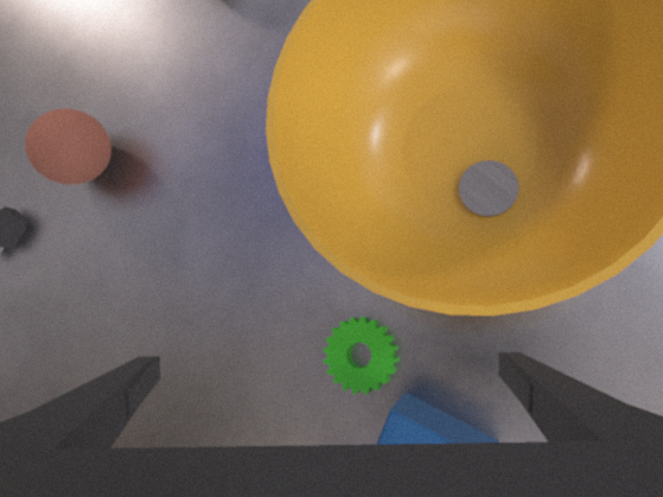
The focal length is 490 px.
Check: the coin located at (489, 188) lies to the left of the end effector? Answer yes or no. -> no
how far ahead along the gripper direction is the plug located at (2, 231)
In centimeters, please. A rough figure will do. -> approximately 16 centimeters
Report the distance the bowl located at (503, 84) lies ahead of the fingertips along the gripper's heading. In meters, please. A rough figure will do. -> approximately 0.11 meters
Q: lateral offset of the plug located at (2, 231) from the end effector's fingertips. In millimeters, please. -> 181 millimeters left
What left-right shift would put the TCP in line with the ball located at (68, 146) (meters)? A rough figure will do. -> 0.13 meters left
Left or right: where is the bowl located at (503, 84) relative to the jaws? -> right
